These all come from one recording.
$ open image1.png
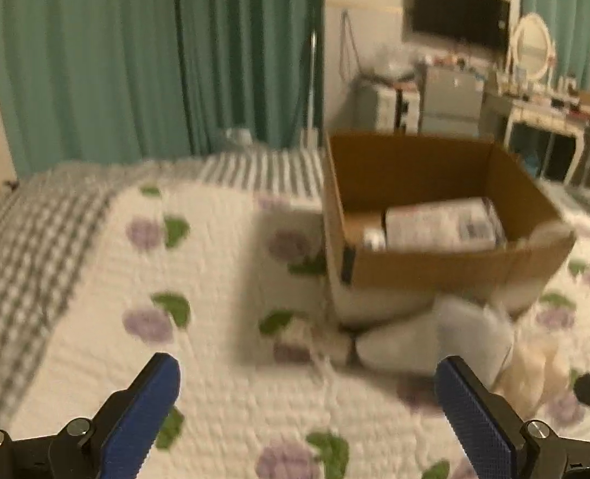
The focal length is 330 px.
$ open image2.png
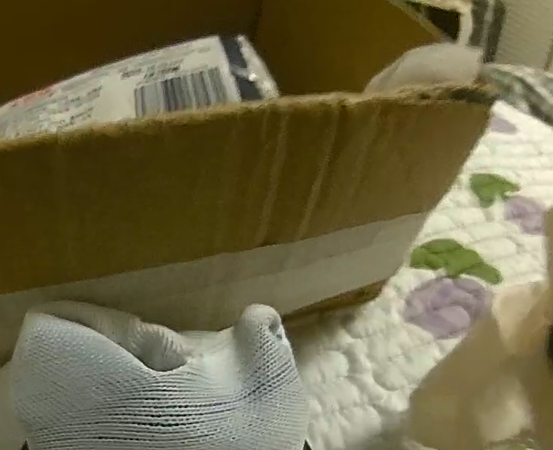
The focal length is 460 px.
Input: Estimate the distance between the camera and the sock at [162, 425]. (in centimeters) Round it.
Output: 9 centimeters
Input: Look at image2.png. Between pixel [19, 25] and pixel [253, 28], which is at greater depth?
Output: Pixel [253, 28]
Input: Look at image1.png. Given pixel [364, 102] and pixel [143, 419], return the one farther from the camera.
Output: Pixel [364, 102]
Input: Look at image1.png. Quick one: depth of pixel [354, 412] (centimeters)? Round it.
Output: 23 centimeters
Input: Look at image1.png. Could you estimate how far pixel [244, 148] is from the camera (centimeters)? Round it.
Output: 155 centimeters
